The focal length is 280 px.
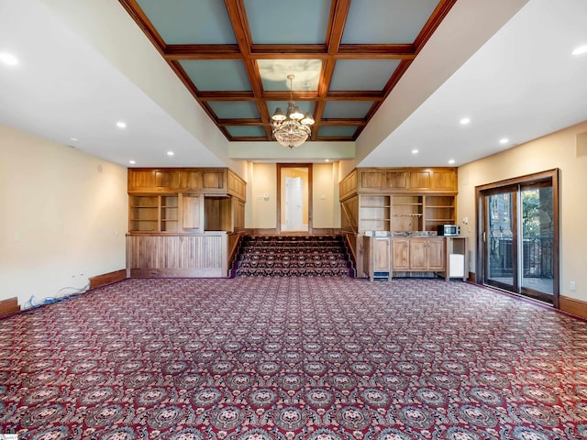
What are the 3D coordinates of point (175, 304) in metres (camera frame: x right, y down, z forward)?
(-2.05, 1.47, 4.85)

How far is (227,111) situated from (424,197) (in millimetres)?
5585

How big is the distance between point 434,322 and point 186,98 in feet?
17.3

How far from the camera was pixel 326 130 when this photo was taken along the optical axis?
7.21 meters

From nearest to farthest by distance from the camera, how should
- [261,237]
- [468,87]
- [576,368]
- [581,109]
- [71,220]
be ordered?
1. [576,368]
2. [468,87]
3. [581,109]
4. [71,220]
5. [261,237]

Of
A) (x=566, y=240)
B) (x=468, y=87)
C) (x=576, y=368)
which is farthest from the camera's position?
(x=566, y=240)

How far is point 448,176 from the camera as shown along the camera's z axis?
7648 millimetres

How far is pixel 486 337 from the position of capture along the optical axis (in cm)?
340

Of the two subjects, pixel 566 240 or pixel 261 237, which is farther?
pixel 261 237

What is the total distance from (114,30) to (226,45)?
52.5 inches

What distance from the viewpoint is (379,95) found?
200 inches

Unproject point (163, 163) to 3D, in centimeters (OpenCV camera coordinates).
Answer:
(-338, -147, 726)

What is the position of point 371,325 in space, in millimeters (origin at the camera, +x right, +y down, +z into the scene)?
(1057, 1428, 3762)

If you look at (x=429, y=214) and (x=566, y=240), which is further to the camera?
(x=429, y=214)

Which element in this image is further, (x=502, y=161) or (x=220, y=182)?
(x=220, y=182)

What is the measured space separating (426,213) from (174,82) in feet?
22.7

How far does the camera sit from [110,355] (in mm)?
2908

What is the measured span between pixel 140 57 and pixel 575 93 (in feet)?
17.1

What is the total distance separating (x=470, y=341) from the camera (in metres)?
3.29

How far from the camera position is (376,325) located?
376 cm

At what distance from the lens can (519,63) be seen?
2.75 meters

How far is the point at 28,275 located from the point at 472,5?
23.8 feet

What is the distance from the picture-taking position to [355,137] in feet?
25.0
